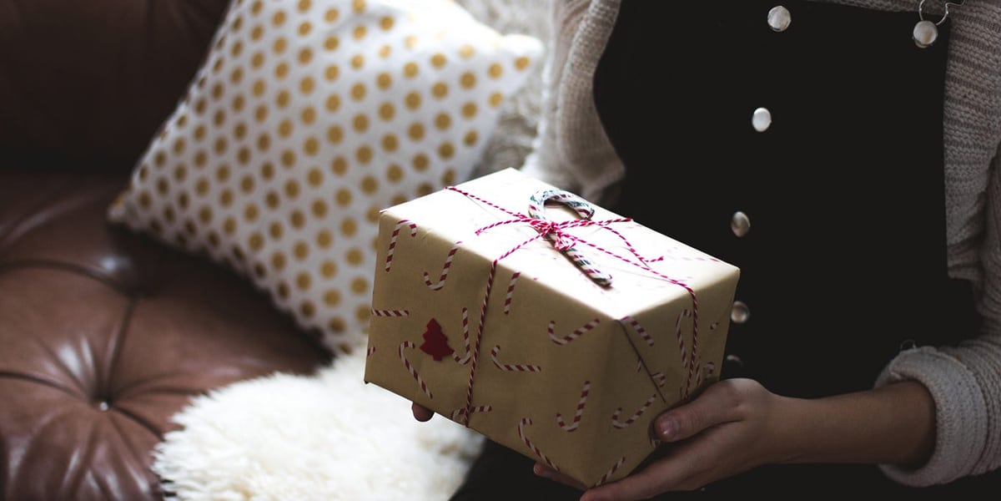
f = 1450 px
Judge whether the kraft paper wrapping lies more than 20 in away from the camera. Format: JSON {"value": true}
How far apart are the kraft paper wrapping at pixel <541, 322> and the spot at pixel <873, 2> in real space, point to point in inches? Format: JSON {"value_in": 15.0}
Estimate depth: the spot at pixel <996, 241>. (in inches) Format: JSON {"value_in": 45.1}
